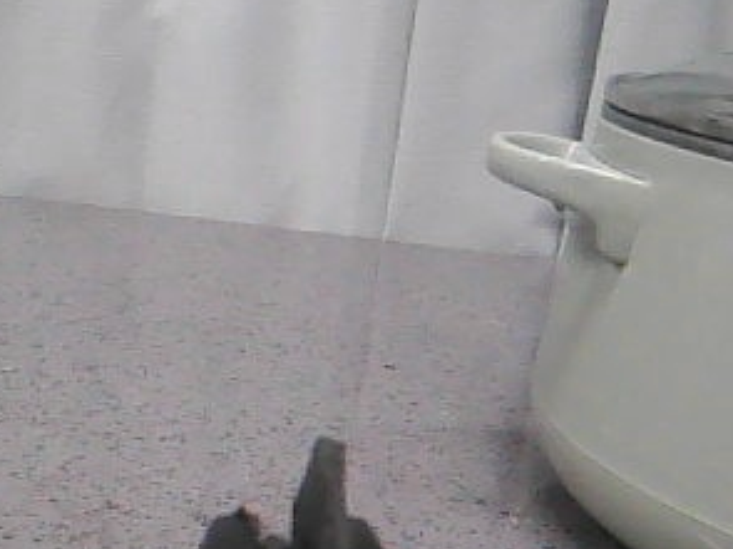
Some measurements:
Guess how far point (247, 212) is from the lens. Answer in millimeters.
approximately 792 mm
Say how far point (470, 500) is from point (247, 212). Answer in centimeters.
approximately 41.3 cm
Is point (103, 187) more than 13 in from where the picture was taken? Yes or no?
yes
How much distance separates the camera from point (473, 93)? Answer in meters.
approximately 0.768 m
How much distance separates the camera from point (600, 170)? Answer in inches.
approximately 13.9 in
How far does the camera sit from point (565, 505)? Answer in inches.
approximately 16.5 in
